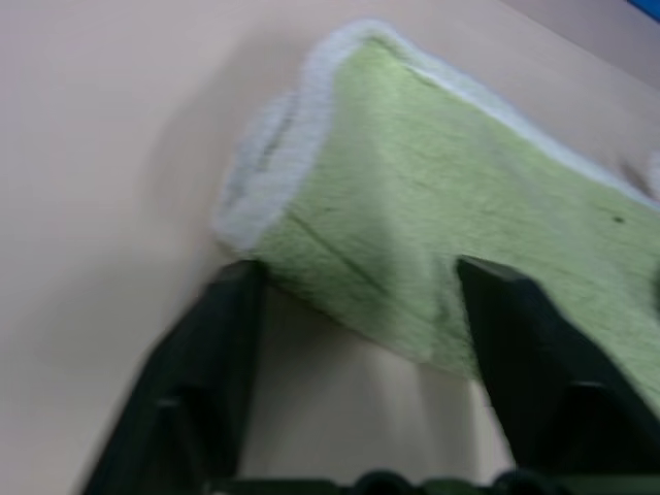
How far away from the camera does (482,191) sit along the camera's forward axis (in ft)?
0.438

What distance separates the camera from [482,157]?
14.0cm

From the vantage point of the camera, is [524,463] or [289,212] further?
[289,212]

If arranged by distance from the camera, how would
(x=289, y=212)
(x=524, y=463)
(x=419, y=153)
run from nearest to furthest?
(x=524, y=463)
(x=289, y=212)
(x=419, y=153)

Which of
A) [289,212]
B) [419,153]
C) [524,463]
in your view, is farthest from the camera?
[419,153]

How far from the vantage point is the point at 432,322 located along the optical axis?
109 millimetres

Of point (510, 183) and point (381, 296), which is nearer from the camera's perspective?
point (381, 296)

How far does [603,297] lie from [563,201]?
43 millimetres

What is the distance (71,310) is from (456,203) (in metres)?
0.108

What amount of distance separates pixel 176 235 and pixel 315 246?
35 mm

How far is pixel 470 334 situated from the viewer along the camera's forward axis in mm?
94

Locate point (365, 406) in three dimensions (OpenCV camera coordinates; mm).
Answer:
(9, 41, 105)

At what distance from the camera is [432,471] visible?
0.352ft

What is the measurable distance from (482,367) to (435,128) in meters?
0.081

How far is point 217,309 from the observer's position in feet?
0.239

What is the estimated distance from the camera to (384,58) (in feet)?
0.454

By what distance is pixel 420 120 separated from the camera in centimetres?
13.5

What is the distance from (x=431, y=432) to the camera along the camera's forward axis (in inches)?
4.37

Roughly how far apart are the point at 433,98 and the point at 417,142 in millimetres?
23

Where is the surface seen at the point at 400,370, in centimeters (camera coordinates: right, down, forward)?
(2.0, 3.4, 11.2)

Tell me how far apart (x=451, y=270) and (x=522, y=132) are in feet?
0.267

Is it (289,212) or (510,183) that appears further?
(510,183)

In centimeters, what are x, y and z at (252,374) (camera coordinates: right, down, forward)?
(-1.6, 2.6, 8.3)
